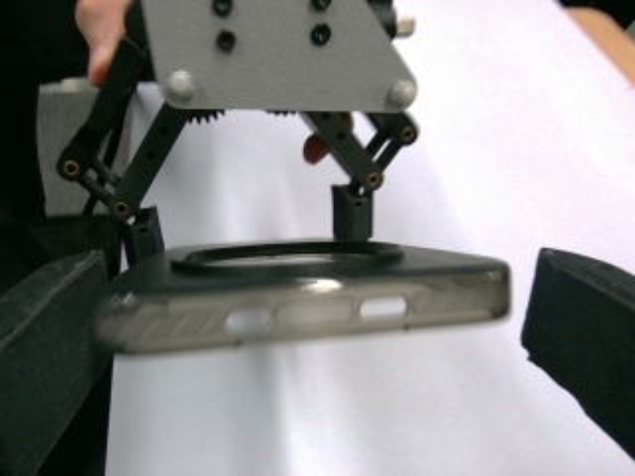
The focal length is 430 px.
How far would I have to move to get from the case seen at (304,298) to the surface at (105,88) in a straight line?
11.2 cm
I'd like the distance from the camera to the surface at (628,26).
139.8 cm
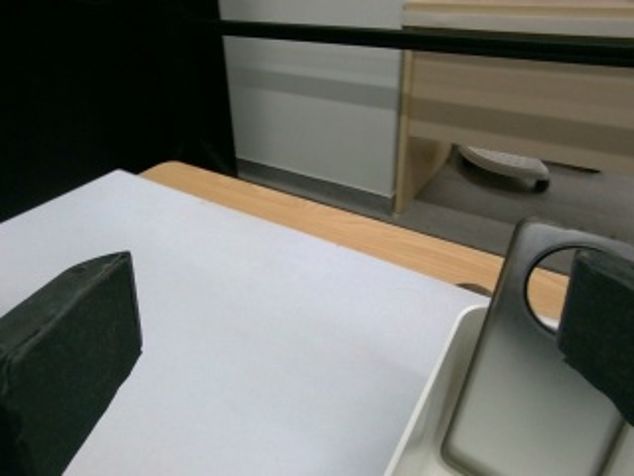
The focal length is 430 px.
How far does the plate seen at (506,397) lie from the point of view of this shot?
25.3 cm
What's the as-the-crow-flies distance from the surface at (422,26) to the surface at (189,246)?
117.6 cm
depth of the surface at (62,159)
115.4 cm
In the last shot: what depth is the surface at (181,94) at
144.6 cm
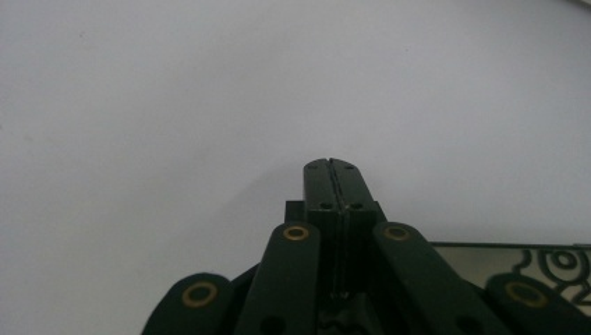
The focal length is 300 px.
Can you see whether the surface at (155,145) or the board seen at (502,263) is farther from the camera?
The surface at (155,145)
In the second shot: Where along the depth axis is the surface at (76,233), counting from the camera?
53.2 cm
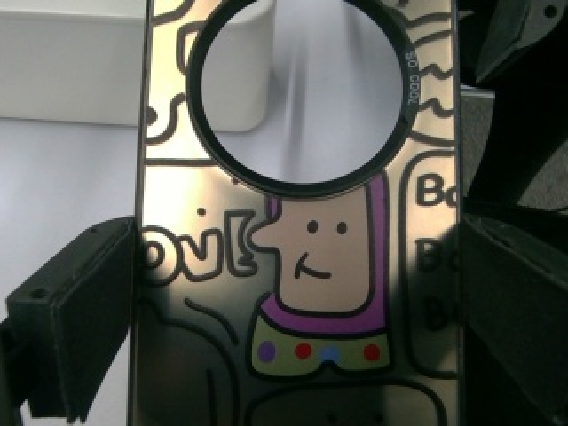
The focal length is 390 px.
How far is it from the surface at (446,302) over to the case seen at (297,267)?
3.3 cm
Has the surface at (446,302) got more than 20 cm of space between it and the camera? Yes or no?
No
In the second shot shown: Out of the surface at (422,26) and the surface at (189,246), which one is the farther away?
The surface at (422,26)
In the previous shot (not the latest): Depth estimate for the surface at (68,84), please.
14.0 cm
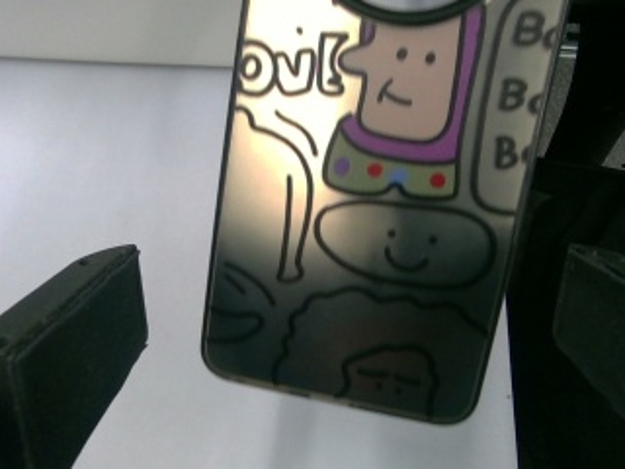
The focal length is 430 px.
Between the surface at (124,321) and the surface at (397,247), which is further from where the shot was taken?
The surface at (397,247)
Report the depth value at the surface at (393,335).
11.5 cm
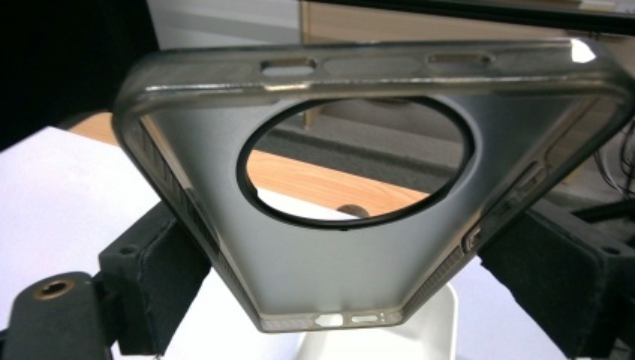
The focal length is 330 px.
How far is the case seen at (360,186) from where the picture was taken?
47.8 cm
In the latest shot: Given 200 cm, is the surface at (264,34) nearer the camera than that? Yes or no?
Yes
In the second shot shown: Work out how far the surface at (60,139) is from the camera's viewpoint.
113.2 cm
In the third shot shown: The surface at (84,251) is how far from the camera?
10.9 cm
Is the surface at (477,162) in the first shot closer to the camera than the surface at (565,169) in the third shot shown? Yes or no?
No
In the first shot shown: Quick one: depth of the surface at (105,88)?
13.8 cm
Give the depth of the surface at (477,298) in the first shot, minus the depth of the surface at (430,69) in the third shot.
-5.2 cm
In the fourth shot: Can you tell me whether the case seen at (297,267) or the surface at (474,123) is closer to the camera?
The case seen at (297,267)
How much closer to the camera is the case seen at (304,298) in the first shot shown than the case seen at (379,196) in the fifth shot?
3.6 cm
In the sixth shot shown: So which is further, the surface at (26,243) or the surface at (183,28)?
The surface at (183,28)
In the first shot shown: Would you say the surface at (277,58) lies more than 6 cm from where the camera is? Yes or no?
Yes
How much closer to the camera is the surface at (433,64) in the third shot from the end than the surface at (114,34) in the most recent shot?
116.2 cm
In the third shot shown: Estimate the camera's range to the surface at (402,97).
12.9 cm
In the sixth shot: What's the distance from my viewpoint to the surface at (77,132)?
58.2 cm
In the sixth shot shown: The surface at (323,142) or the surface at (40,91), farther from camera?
The surface at (323,142)
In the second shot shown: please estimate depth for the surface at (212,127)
161.9 cm
